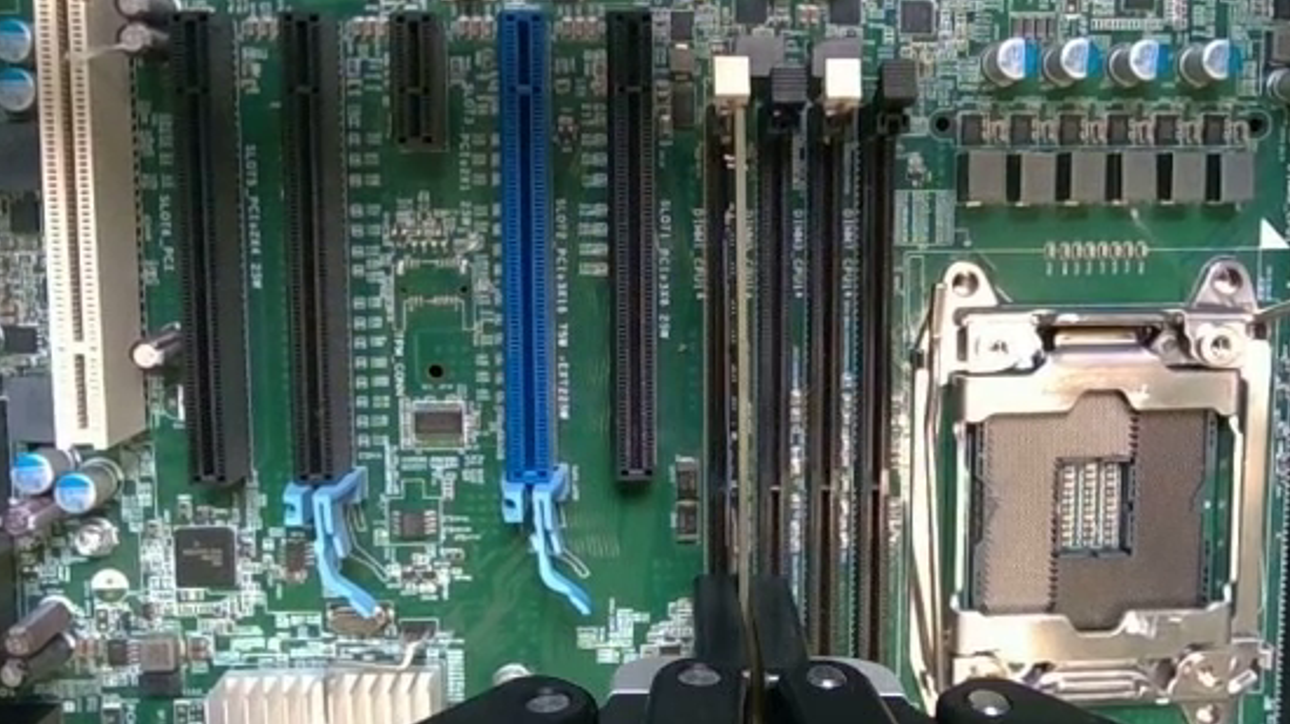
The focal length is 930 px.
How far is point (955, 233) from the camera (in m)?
0.190
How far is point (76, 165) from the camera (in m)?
0.168
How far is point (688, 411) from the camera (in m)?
0.190
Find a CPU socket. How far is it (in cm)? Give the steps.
Position in the image: (1089, 446)
Endpoints: (910, 495), (1265, 498)
Size in pixels = √((1265 − 910)² + (498 − 495)²) = 355 px
Actual size ≈ 7.8 cm
Distance = focal length × actual size / size in pixels = 930 × 7.8 / 355 = 20.4 cm
